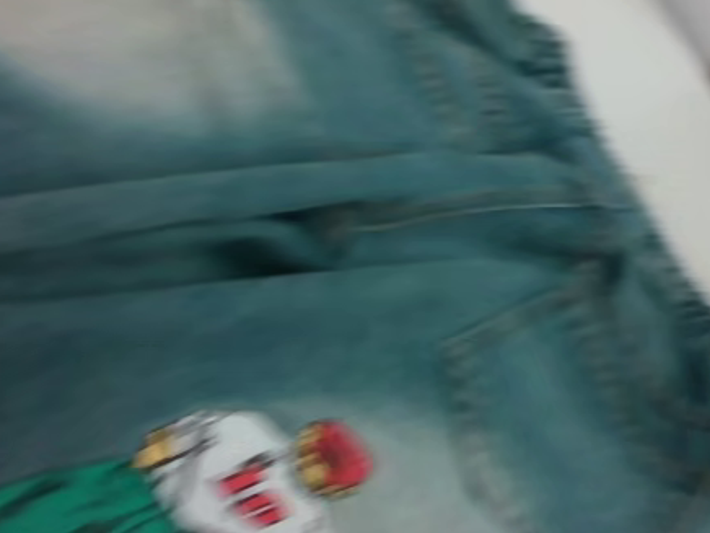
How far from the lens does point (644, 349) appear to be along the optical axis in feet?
1.589

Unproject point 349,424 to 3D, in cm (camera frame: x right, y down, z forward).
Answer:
(-0.2, 5.1, 31.8)

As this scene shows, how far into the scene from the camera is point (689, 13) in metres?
0.867

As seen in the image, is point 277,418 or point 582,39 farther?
point 582,39

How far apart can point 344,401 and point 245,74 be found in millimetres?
139

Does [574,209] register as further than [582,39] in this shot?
No

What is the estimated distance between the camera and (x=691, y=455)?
0.463 metres

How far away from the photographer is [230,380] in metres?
0.291

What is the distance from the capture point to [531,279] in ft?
1.462

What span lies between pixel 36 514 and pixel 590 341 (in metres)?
0.291

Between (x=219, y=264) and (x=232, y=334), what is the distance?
0.026 meters

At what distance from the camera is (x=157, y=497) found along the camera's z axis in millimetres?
249

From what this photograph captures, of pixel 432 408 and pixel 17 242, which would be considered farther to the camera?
pixel 432 408

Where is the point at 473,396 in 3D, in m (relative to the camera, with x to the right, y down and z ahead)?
(0.044, 0.049, 0.371)

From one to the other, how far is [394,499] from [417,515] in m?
0.010

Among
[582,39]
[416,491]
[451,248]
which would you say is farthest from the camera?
[582,39]

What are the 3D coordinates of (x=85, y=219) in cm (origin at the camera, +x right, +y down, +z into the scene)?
(-7.7, -1.3, 28.6)

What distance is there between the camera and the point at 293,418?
302mm

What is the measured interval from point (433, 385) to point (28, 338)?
0.159m

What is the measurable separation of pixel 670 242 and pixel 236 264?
0.353 metres

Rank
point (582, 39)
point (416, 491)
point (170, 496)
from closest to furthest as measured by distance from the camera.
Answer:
point (170, 496)
point (416, 491)
point (582, 39)

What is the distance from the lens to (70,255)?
0.898 ft

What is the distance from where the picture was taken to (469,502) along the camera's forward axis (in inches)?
13.27
